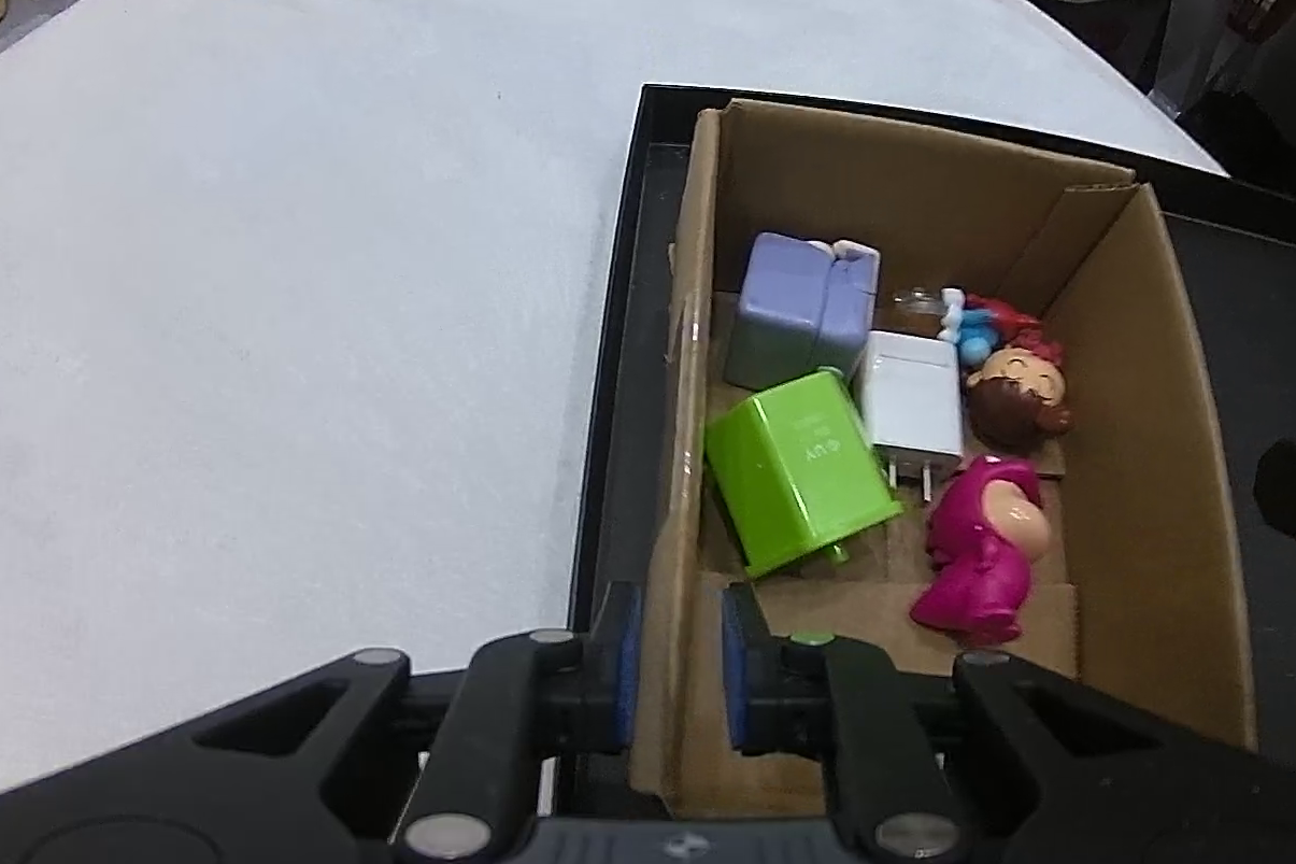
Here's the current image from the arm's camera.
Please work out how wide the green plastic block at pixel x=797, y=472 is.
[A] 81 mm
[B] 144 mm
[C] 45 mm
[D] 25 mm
[C] 45 mm

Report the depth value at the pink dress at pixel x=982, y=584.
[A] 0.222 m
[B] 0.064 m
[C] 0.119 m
[A] 0.222 m

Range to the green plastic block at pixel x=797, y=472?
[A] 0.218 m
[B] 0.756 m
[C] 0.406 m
[A] 0.218 m

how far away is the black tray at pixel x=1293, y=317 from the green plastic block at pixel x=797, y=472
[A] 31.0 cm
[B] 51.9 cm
[A] 31.0 cm

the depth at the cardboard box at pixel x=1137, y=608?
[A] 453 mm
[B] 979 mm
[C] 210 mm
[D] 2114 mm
[C] 210 mm

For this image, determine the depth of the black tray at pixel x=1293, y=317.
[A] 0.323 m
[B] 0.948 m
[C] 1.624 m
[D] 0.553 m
[A] 0.323 m

